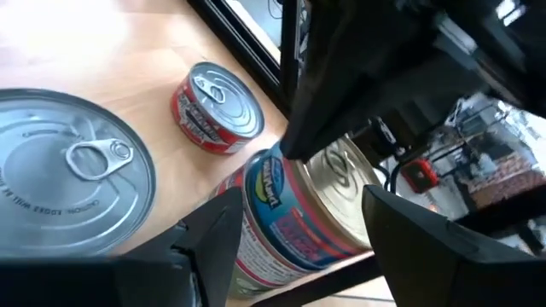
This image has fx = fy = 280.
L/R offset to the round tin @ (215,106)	Left 59 millimeters.
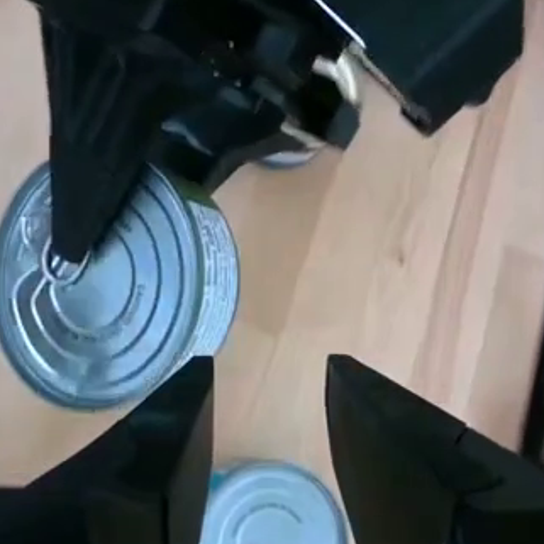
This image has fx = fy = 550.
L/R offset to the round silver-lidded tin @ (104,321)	Left 42 millimeters.
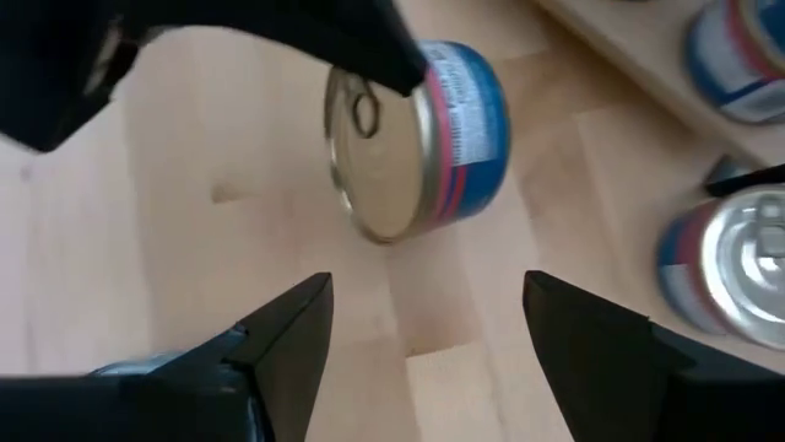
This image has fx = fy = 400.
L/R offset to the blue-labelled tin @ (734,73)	Right 154 millimeters.
